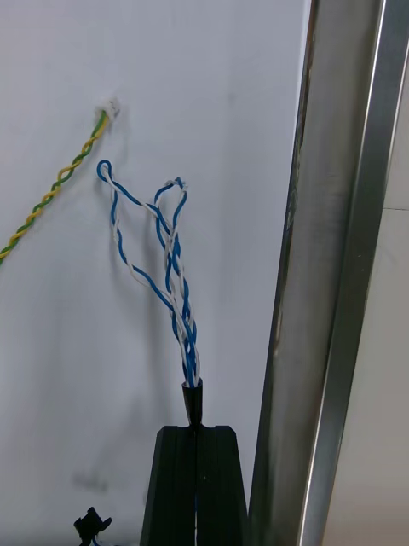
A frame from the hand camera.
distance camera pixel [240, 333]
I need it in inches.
5.5 inches.
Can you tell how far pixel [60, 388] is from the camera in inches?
I'd estimate 5.2 inches.
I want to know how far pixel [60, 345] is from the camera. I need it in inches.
That's 5.0 inches.
